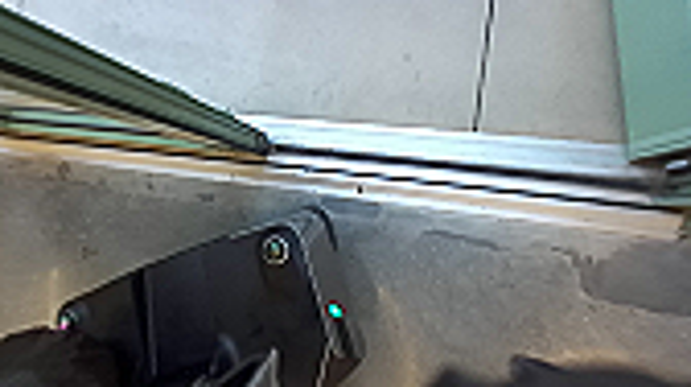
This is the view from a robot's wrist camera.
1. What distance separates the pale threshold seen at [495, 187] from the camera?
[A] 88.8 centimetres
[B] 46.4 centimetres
A
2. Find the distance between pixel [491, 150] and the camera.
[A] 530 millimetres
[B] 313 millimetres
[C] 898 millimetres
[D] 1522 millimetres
C
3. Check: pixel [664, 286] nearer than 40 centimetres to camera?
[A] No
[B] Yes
A
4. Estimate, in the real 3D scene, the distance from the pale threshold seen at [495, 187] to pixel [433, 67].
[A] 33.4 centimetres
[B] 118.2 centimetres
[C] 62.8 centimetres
A
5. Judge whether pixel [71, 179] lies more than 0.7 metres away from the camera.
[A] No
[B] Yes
B
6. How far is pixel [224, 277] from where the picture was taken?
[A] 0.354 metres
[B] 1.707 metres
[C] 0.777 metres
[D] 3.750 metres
C
